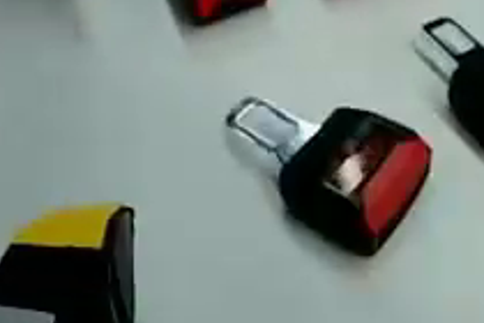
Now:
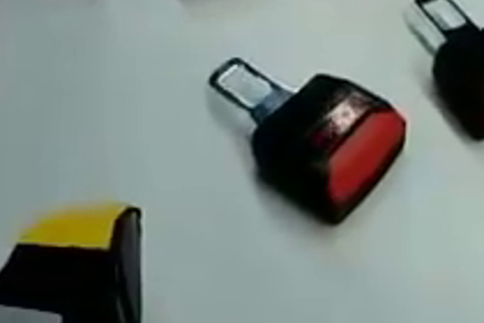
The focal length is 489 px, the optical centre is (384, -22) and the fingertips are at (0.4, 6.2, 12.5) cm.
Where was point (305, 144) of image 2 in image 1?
[336, 179]
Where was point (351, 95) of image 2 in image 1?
[376, 126]
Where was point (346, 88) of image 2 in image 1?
[370, 119]
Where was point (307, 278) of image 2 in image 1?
[339, 310]
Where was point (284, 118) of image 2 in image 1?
[311, 155]
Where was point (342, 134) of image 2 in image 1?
[372, 166]
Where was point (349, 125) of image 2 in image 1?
[378, 156]
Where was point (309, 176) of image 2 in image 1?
[344, 210]
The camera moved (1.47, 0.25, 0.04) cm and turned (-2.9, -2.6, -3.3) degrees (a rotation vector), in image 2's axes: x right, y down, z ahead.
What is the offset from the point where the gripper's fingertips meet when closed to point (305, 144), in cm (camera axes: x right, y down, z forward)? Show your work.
Same point in image 1: (336, 179)
Lens distortion: noticeable, but triangulation still works here
Corrected for the turn = (336, 179) rotated by (2.9, 2.6, 3.3) degrees = (348, 148)
Parallax in x = 348 - 305 = 43 px
Pixels from centre = 348 - 384 = -36 px
Depth = (focal length * move right - pixels from centre * move ahead) / parallax = (489 * 1.47 - (-36) * 0.04) / 43 = (718.83 - (-1.44)) / 43 = 720.27 / 43 = 16.8 cm
Right of the camera ~ -2.8 cm
Down from the camera ~ 5.9 cm
From the fingertips = (right, down, depth) - fingertips = (-2.8, 5.9, 16.8) - (0.4, 6.2, 12.5) = (-3.2, -0.3, 4.3) cm
Would the fingertips close on that exact spot? no
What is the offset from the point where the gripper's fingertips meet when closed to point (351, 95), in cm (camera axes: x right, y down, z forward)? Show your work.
Same point in image 1: (376, 126)
Lens distortion: small
Corrected for the turn = (376, 126) rotated by (2.9, 2.6, 3.3) degrees = (390, 99)
Parallax in x = 390 - 351 = 39 px
Pixels from centre = 390 - 384 = 6 px
Depth = (focal length * move right - pixels from centre * move ahead) / parallax = (489 * 1.47 - 6 * 0.04) / 39 = (718.83 - 0.24) / 39 = 718.59 / 39 = 18.4 cm
Right of the camera = (x - centre x) * depth / focal length = (351 - 384) * 18.4 / 489 = -1.2 cm
Down from the camera = (y - centre y) * depth / focal length = (95 - (-22)) * 18.4 / 489 = 4.4 cm
From the fingertips = (right, down, depth) - fingertips = (-1.2, 4.4, 18.4) - (0.4, 6.2, 12.5) = (-1.6, -1.8, 5.9) cm
Would the fingertips close on that exact spot? no
